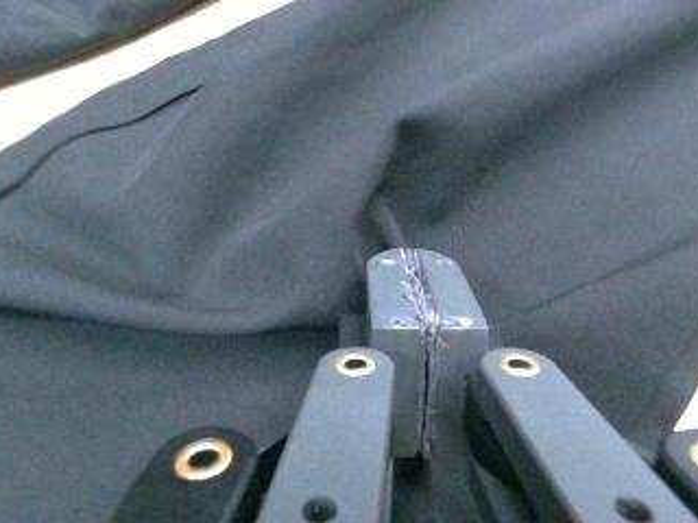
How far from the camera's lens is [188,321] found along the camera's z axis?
13.4 cm

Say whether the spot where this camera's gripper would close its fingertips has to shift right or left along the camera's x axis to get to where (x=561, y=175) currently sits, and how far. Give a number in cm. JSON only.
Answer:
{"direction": "right", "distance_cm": 5.3}

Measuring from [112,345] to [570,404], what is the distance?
0.123m

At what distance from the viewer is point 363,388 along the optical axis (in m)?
0.067

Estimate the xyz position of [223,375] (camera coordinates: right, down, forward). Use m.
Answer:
(-0.032, 0.030, 0.124)

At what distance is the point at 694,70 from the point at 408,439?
6.49 inches

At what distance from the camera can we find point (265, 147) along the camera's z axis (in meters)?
0.168

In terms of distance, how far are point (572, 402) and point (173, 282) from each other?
11.6cm

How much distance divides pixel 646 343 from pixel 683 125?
88 millimetres

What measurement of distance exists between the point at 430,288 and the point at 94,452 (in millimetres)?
88

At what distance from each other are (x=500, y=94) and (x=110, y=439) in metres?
0.152

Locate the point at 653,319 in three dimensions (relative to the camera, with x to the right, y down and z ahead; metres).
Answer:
(0.074, 0.014, 0.112)

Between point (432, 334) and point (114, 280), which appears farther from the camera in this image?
point (114, 280)

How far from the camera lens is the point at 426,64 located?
17.3cm

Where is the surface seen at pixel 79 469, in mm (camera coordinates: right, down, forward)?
(-61, 48, 110)

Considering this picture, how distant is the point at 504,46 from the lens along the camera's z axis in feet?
0.550

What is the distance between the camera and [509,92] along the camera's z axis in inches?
6.15

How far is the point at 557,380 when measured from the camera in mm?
67

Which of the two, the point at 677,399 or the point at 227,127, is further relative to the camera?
the point at 227,127

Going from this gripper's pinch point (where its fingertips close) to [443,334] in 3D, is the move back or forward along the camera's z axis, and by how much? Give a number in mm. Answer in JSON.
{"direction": "back", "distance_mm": 34}

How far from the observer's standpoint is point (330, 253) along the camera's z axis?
134 mm

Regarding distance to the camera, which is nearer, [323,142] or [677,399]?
[677,399]

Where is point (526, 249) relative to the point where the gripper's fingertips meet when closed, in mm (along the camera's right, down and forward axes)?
(36, -10, 19)

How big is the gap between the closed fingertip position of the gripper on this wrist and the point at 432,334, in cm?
3.4

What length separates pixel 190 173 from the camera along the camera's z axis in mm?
163
